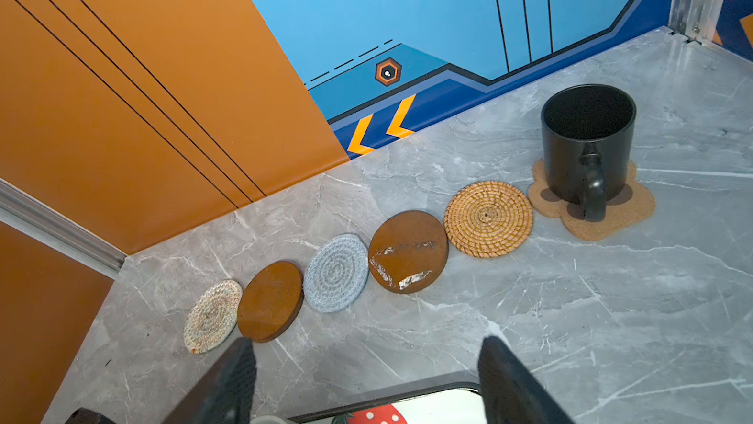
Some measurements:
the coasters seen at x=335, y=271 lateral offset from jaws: Left 47 millimeters
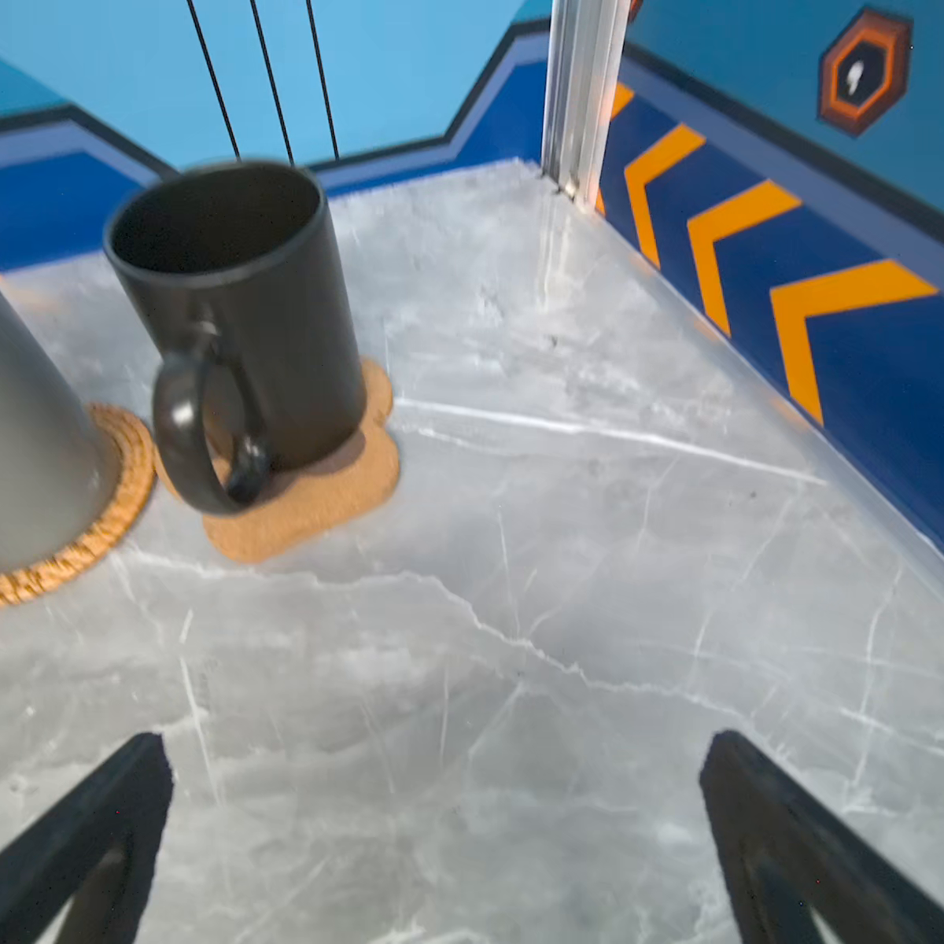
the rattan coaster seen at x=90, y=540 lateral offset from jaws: Left 150 millimeters
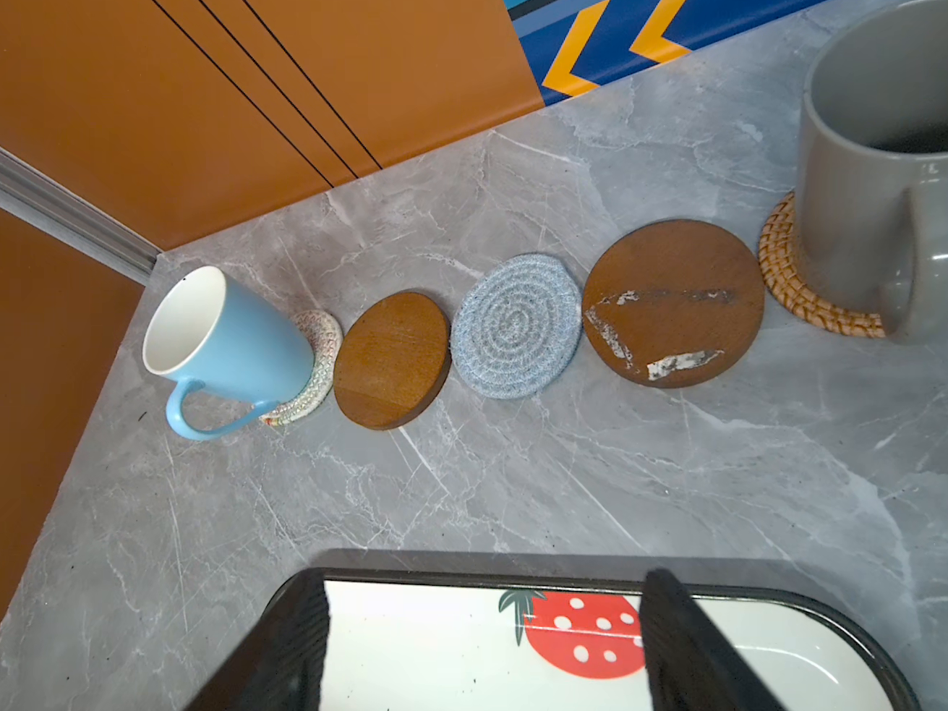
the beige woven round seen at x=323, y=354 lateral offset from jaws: Left 143 millimeters
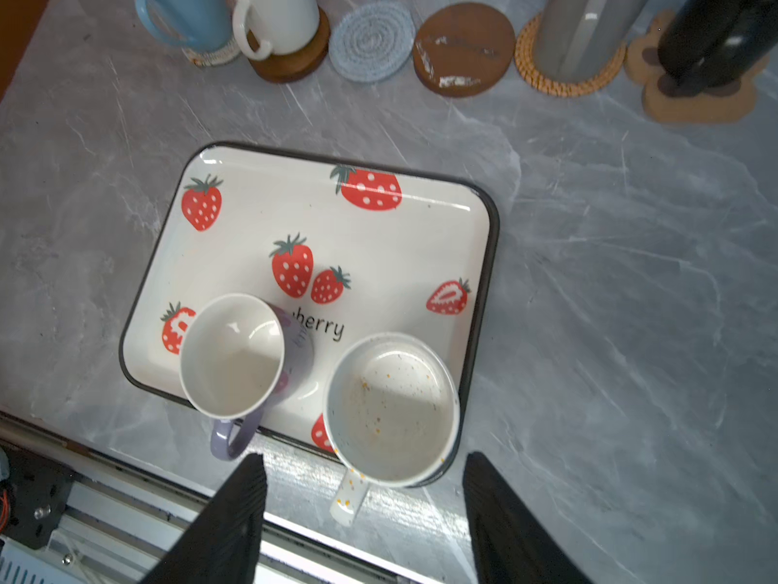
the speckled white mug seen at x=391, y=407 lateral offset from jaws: Right 22 millimeters
